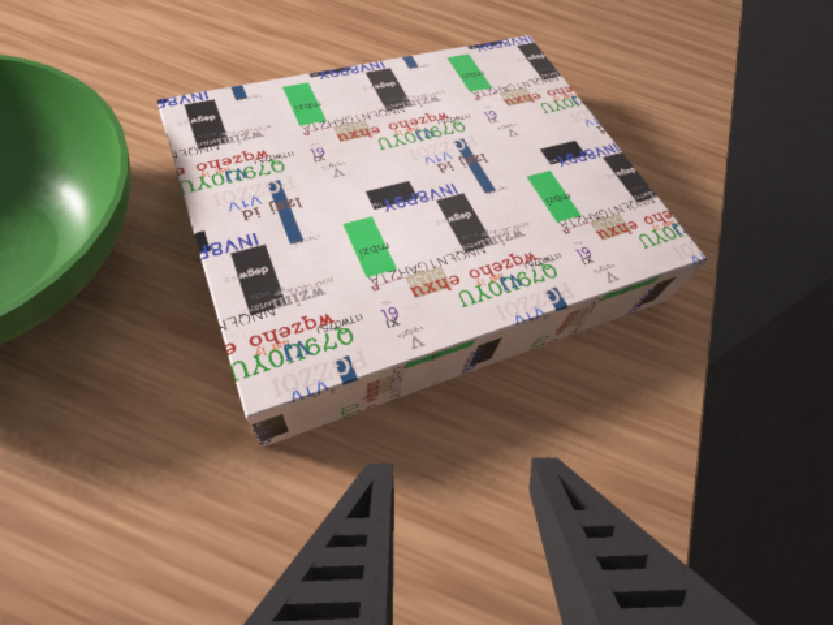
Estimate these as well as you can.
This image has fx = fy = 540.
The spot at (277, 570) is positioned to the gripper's left.
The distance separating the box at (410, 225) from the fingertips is 0.167 meters.
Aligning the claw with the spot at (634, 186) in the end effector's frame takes 0.109 meters to the right and 0.012 meters up.
